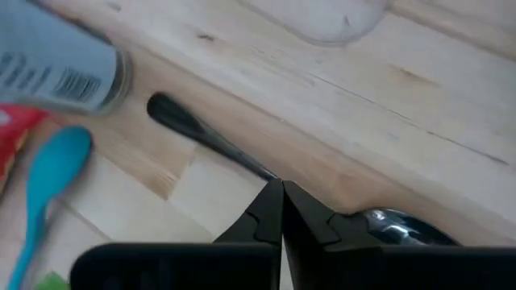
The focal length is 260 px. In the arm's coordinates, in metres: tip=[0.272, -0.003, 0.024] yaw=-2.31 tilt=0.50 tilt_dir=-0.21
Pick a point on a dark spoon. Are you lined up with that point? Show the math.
Dark spoon: pixel (201, 132)
Where the gripper would land: (295, 183)
Offset right in the picture ≈ -0.057 m
Offset up in the picture ≈ 0.030 m
Picture right, in the arm's axes = (cos(yaw), sin(yaw)) = (cos(-2.31), sin(-2.31)) = (-0.674, -0.739)
Picture up, in the arm's axes = (-sin(yaw), cos(yaw)) = (0.739, -0.674)
Move = offset right × picture right + offset up × picture up = -0.057 × (-0.674, -0.739) + 0.030 × (0.739, -0.674) = (0.061, 0.022) m
Target = tip + move = (0.272, -0.003) + (0.061, 0.022) = (0.333, 0.019) m
Distance to move = √(0.061² + 0.022²) = 0.065 m
Lined up (within 0.02 m)? 0.065 ≥ 0.02, so no
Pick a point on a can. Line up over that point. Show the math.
Can: pixel (56, 68)
Where the gripper would land: (295, 183)
Offset right in the picture ≈ -0.109 m
Offset up in the picture ≈ 0.057 m
Picture right, in the arm's axes = (cos(yaw), sin(yaw)) = (cos(-2.31), sin(-2.31)) = (-0.674, -0.739)
Picture up, in the arm's axes = (-sin(yaw), cos(yaw)) = (0.739, -0.674)
Move = offset right × picture right + offset up × picture up = -0.109 × (-0.674, -0.739) + 0.057 × (0.739, -0.674) = (0.116, 0.042) m
Target = tip + move = (0.272, -0.003) + (0.116, 0.042) = (0.388, 0.039) m
Distance to move = √(0.116² + 0.042²) = 0.123 m
Lined up before the move (within 0.02 m)? 0.123 ≥ 0.02, so no
